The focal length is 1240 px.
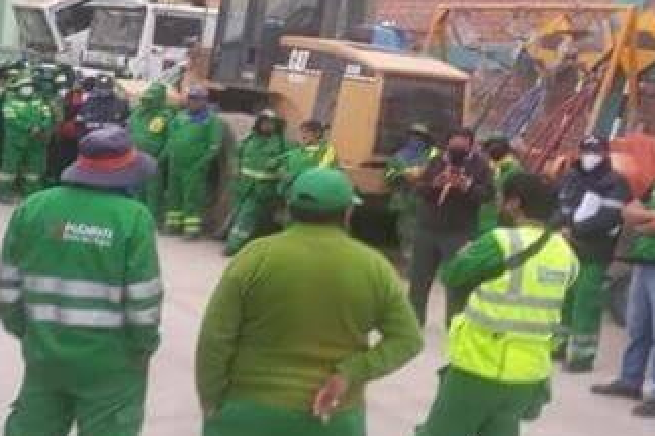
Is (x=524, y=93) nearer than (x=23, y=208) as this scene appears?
No

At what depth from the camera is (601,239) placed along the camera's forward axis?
855cm

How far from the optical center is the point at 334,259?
408cm

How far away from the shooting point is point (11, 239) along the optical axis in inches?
174

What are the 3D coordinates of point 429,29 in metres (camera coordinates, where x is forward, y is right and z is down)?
(15.15, 1.25, -2.32)

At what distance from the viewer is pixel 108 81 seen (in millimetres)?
14494

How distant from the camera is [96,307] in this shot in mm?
4302

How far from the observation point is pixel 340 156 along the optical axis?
1156 centimetres

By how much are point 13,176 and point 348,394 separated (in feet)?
34.0

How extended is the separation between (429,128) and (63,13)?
882 centimetres

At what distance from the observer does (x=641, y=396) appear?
8155mm

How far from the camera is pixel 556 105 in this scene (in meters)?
12.8

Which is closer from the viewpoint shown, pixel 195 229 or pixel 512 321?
pixel 512 321

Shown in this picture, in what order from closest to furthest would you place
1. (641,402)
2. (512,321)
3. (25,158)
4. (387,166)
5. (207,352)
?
(207,352)
(512,321)
(641,402)
(387,166)
(25,158)

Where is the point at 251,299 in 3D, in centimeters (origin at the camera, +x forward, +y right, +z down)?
(406, -25, 27)

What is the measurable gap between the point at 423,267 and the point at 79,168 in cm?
505

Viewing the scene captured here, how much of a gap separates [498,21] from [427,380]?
7.94m

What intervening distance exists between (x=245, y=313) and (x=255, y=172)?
24.9 feet

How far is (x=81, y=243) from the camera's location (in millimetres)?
4298

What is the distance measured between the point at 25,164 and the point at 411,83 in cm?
479

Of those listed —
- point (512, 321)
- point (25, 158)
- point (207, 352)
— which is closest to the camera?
point (207, 352)

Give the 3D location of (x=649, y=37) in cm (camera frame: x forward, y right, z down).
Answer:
(1205, 315, -177)
